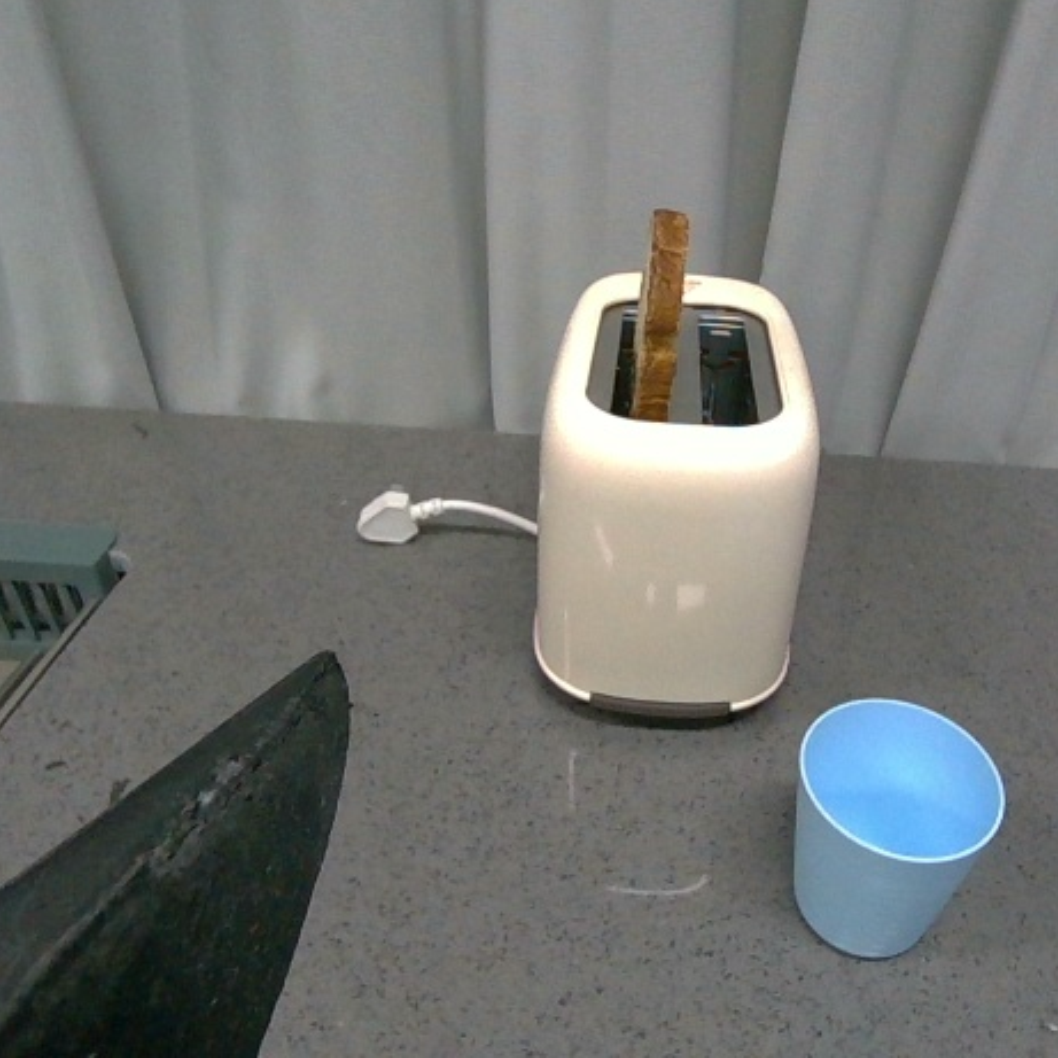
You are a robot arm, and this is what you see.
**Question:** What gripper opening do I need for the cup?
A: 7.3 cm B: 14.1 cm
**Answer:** A

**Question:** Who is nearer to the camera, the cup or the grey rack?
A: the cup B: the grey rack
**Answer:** A

